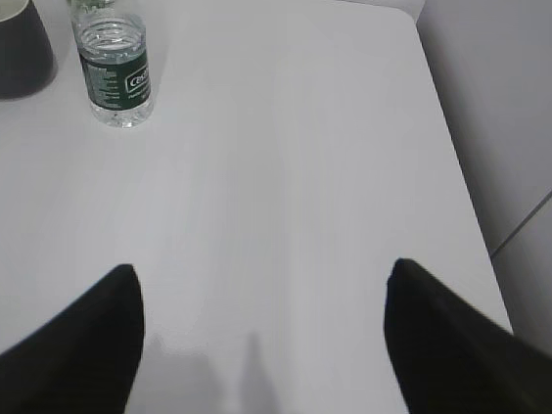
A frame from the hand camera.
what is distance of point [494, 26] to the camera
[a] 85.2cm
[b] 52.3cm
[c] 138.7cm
[b]

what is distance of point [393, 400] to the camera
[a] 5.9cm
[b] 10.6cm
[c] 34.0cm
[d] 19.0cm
[c]

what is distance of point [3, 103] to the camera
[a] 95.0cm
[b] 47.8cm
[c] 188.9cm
[b]

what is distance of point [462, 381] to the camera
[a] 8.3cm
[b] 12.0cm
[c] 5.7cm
[a]

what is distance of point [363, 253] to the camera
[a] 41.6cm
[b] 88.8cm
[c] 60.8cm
[a]

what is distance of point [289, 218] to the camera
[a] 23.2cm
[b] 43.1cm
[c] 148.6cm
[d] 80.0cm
[b]

